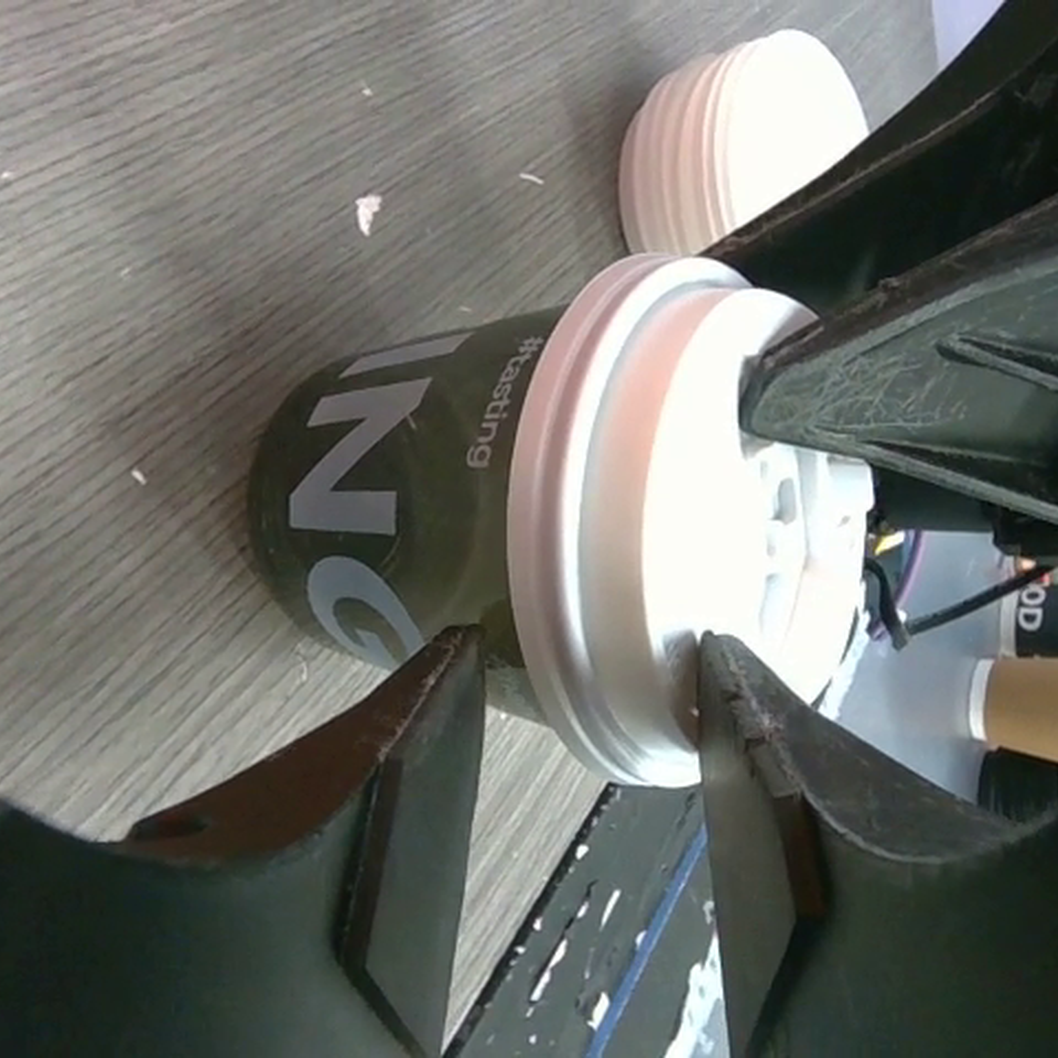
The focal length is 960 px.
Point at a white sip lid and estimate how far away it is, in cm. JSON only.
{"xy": [686, 527], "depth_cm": 14.1}
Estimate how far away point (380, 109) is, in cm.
22.1
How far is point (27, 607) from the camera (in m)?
0.160
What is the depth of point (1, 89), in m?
0.153
